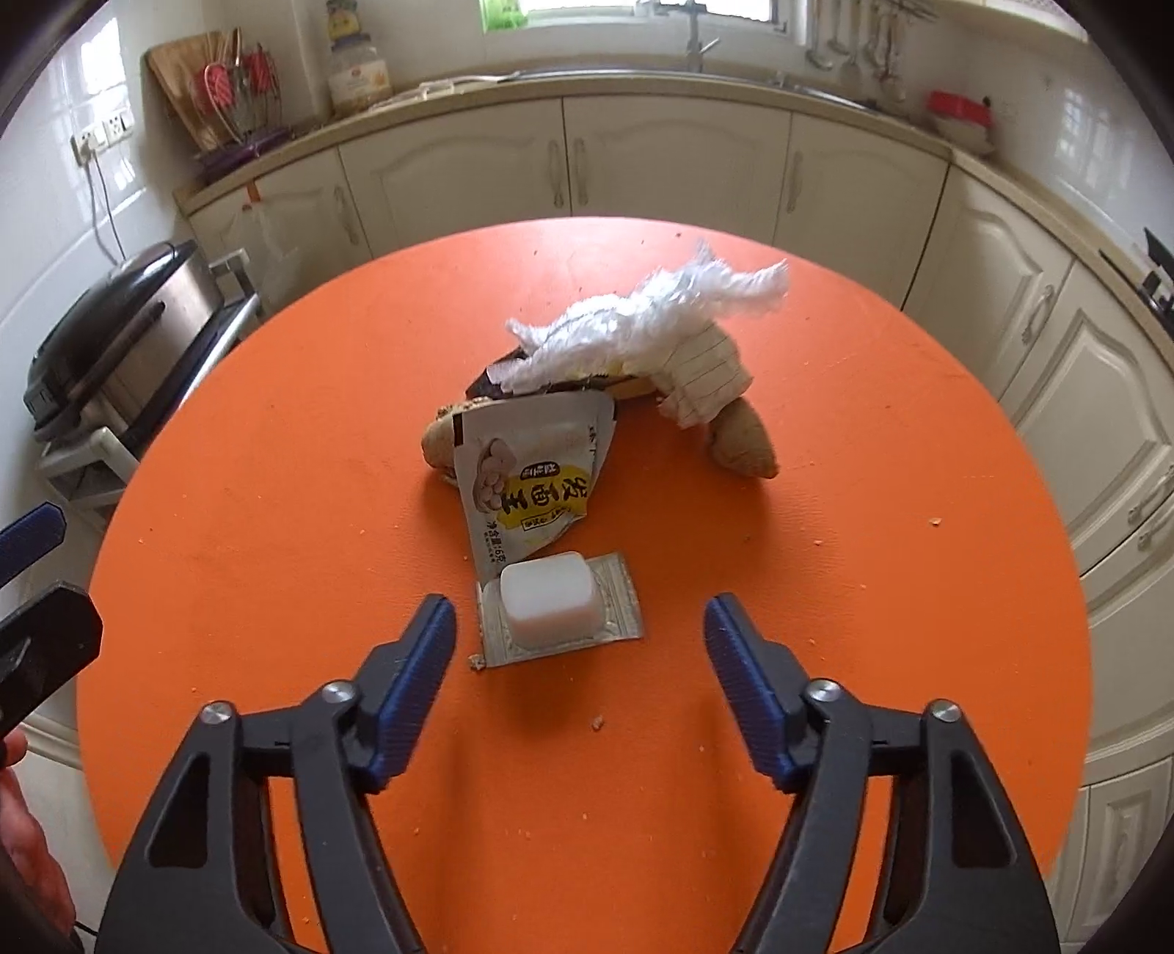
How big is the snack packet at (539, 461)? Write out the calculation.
Actual size ~ 4.8 cm
Edges: (527, 397), (554, 539)
Size in the image = sqrt((554 - 527)**2 + (539 - 397)**2) = 145 px
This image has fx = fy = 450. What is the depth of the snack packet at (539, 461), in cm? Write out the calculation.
Distance from the camera = focal length * actual size / size in the image = 450 * 4.8 / 145 = 14.9 cm
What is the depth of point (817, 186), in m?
0.682
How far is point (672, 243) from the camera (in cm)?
28.0
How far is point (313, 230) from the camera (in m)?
0.733
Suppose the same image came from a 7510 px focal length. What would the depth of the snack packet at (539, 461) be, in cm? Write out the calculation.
Distance from the camera = focal length * actual size / size in the image = 7510 * 4.8 / 145 = 248.6 cm
